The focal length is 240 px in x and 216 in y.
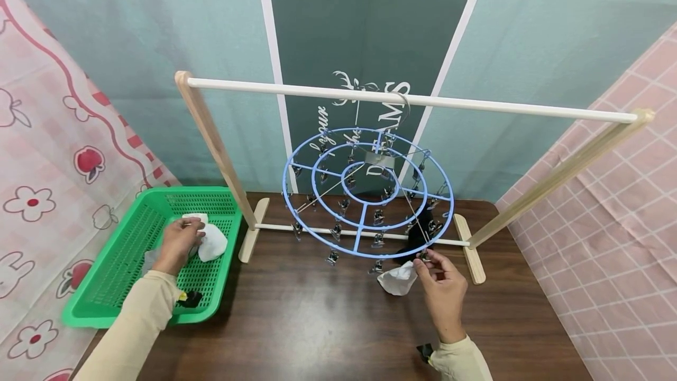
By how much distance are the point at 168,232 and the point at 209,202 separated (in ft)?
0.809

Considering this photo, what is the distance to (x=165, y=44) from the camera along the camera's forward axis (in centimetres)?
40.9

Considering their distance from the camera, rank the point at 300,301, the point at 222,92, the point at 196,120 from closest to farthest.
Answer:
the point at 196,120 < the point at 222,92 < the point at 300,301

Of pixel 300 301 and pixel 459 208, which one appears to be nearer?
pixel 300 301

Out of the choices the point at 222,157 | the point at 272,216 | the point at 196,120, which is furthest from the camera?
the point at 272,216

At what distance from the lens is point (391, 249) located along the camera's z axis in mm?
653

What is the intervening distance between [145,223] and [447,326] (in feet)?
2.289

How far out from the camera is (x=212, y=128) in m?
0.396

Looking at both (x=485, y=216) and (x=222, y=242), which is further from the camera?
(x=485, y=216)

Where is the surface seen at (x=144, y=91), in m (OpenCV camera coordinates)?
(-0.371, -0.216, 0.479)

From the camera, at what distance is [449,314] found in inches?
14.67

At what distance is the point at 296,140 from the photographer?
1.961ft

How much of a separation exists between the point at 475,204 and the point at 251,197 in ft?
2.301

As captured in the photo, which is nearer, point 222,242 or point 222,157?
point 222,157

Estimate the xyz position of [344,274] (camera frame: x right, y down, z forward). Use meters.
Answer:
(0.027, 0.230, 0.606)

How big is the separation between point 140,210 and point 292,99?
47.8cm

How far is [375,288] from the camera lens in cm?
58.4

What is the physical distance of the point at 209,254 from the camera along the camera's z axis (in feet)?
1.983

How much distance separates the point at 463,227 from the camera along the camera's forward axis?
0.706m

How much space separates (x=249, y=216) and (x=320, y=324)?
32.0cm

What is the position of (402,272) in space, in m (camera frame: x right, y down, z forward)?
(0.127, 0.167, 0.448)

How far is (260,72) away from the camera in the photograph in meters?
0.458

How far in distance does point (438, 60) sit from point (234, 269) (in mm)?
680
